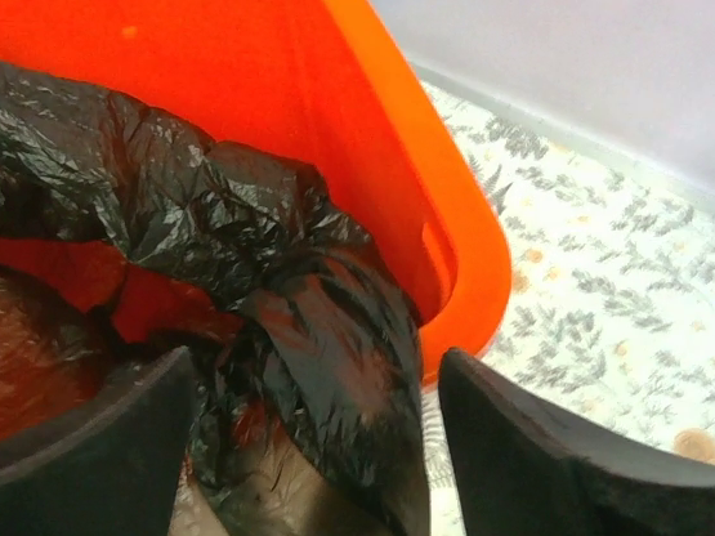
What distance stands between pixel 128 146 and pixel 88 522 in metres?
0.23

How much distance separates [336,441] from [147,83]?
1.002ft

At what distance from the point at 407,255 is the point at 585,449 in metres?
0.18

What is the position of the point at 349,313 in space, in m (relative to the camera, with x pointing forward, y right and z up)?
(0.181, -0.003, -0.015)

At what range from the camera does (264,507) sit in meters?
0.15

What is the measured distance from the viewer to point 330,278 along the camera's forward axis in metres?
0.19

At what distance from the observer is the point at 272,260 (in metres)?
0.28

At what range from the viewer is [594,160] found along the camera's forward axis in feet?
2.14

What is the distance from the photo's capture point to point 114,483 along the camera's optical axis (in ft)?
0.28

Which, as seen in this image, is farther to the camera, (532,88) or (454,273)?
(532,88)

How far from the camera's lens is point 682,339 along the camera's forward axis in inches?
21.82

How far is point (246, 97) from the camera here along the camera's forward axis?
0.39 m

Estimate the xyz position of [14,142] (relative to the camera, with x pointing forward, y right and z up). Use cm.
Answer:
(24.4, -15.6, 5.7)

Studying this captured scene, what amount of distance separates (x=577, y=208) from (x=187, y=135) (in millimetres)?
472

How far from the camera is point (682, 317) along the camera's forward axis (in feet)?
1.85

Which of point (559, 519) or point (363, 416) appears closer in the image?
point (559, 519)

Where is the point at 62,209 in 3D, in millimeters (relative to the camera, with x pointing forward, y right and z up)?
(260, -143, 28)

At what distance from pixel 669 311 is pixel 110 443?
1.949ft

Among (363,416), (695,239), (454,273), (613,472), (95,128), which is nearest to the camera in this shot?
(613,472)

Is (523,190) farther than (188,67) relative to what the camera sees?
Yes

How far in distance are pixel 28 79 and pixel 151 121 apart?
6.0cm

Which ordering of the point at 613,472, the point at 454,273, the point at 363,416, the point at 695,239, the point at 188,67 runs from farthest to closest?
the point at 695,239 > the point at 188,67 > the point at 454,273 > the point at 363,416 > the point at 613,472

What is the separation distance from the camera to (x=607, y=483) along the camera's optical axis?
6.3 cm
